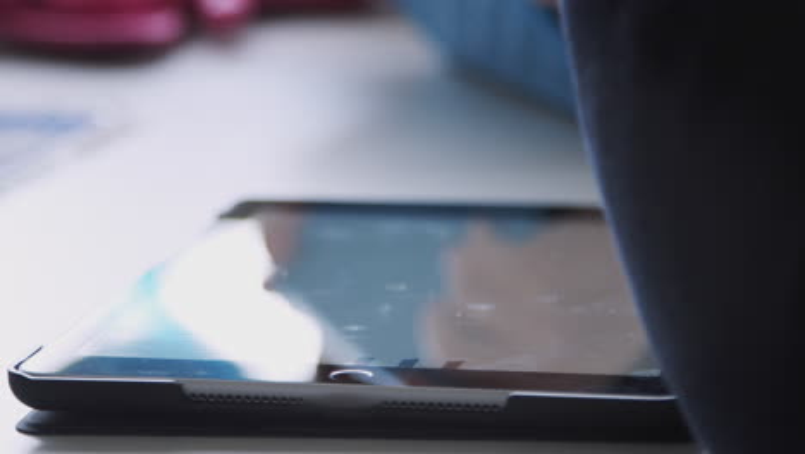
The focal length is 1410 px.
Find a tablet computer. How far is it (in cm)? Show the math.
Position in the image: (375, 325)
Endpoints: (9, 372), (639, 320)
Span in pixels = √((639 - 9)² + (372 - 320)²) = 632 px
True span ≈ 13.4 cm
Distance from the camera = focal length × true span / span in pixels = 1410 × 13.4 / 632 = 29.9 cm
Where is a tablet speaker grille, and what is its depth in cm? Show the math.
Position in the image: (437, 406)
Endpoints: (377, 406), (501, 408)
Span in pixels = √((501 - 377)² + (408 - 406)²) = 124 px
True span ≈ 2.4 cm
Distance from the camera = focal length × true span / span in pixels = 1410 × 2.4 / 124 = 27.3 cm
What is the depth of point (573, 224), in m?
0.365
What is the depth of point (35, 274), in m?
0.361
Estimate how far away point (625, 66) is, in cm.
22.4
